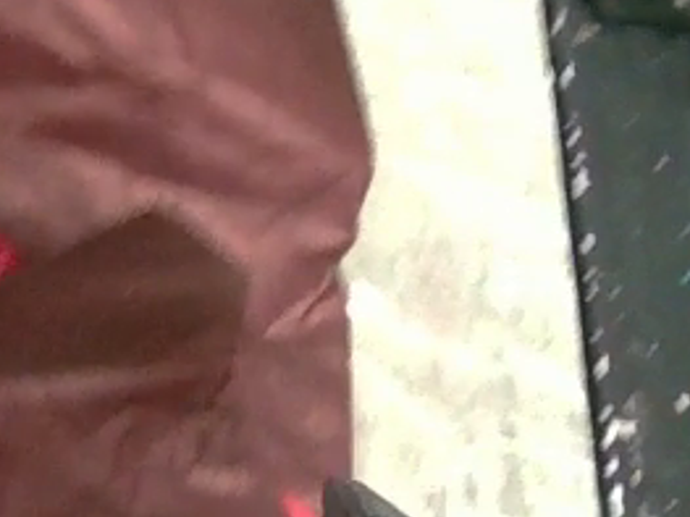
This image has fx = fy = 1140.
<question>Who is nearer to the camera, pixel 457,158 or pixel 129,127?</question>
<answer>Pixel 129,127.</answer>
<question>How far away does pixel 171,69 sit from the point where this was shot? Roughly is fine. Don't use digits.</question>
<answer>Thirty-three centimetres.</answer>
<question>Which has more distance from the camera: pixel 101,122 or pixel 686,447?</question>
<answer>Pixel 686,447.</answer>
